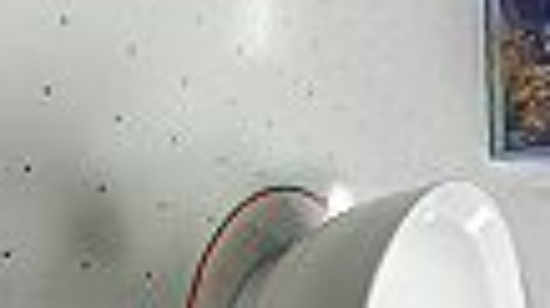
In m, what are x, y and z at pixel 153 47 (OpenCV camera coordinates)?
(-0.045, -0.039, 0.168)

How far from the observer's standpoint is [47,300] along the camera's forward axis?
0.13m

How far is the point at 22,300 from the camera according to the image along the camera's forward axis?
12.6 centimetres

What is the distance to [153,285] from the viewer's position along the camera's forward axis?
0.16 metres

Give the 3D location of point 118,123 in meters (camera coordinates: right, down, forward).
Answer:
(-0.054, -0.011, 0.155)

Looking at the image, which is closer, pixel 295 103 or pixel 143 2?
pixel 143 2

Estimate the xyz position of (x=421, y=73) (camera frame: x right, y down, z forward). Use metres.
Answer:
(0.099, -0.055, 0.338)

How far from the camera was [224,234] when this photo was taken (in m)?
0.19

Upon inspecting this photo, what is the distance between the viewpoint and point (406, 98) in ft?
1.04

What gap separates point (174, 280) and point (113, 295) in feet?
0.09

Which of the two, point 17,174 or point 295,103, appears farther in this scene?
point 295,103

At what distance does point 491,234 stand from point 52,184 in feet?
0.58

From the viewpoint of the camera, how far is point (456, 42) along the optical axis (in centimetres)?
39.1

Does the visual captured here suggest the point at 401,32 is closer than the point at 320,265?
No

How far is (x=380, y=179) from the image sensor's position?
0.945 ft

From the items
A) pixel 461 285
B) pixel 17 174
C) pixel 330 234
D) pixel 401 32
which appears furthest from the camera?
pixel 401 32

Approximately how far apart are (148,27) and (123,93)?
1.09 inches

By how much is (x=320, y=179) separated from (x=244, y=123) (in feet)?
0.20

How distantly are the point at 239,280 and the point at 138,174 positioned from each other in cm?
6.8

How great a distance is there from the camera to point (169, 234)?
0.17 metres

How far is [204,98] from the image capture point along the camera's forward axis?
0.608 ft

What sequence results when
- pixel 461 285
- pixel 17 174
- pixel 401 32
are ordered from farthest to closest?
pixel 401 32 > pixel 461 285 > pixel 17 174

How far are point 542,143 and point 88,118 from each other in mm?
393
